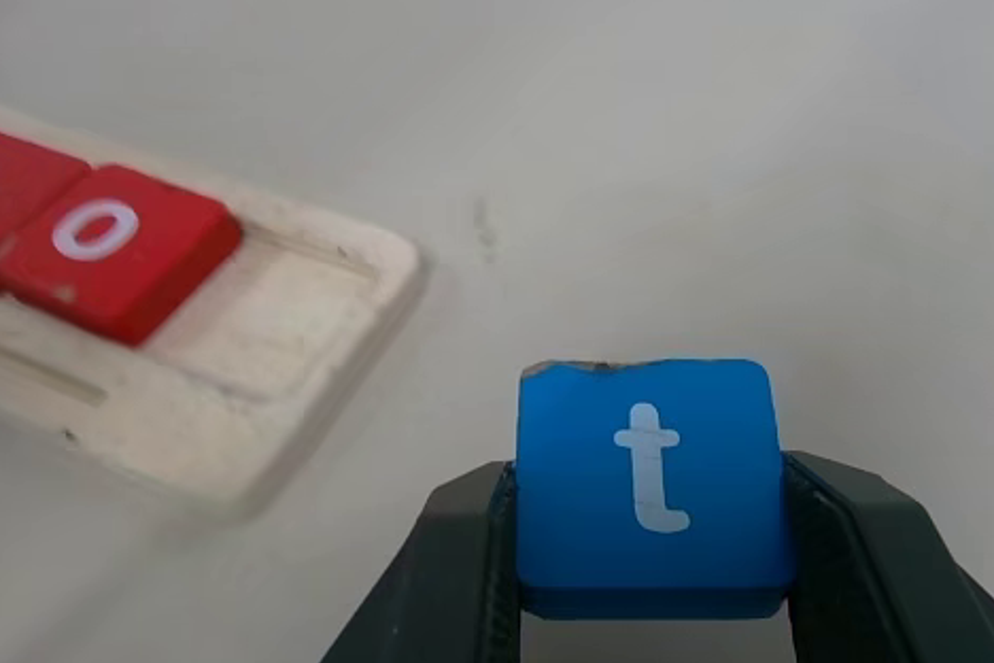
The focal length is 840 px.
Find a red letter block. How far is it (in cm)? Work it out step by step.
Location: (120, 251)
Endpoints: (53, 312), (178, 187)
Apparent size = √((178 − 53)² + (312 − 187)²) = 177 px
True size ≈ 3.1 cm
Depth = focal length × true size ÷ apparent size = 840 × 3.1 ÷ 177 = 14.7 cm
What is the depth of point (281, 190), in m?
0.164
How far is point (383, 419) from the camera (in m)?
0.132
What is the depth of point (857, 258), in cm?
14.9
